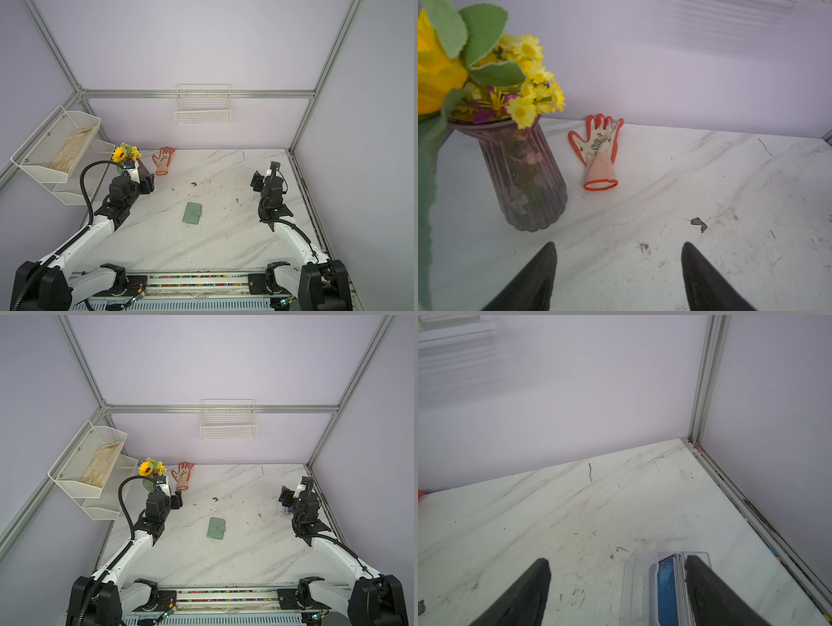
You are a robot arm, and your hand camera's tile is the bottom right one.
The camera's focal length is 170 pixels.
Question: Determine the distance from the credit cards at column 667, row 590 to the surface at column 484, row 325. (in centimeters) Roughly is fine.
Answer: around 51 cm

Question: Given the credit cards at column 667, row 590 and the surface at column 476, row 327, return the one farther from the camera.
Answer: the surface at column 476, row 327

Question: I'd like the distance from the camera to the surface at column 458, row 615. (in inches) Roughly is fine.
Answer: around 10 in

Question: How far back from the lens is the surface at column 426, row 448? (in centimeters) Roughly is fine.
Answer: around 40 cm

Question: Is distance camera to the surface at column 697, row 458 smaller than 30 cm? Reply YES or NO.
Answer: NO

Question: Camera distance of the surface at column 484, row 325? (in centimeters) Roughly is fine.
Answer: around 30 cm

